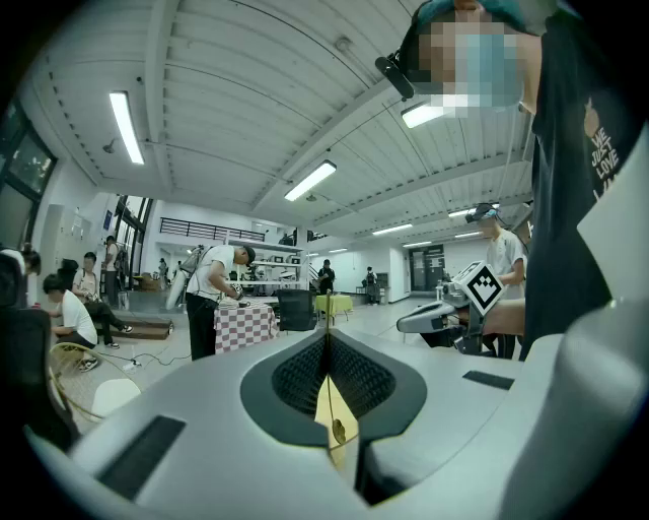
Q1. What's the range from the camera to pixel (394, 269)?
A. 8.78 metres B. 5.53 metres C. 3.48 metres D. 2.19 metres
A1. B

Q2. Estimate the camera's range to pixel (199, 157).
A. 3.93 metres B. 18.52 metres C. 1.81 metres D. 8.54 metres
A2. C

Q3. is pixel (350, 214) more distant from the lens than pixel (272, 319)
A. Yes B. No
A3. A

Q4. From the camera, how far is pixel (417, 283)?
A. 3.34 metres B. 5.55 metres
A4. B

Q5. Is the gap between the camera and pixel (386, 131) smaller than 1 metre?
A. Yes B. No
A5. B

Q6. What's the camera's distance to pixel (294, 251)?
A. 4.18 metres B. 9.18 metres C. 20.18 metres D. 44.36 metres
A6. A

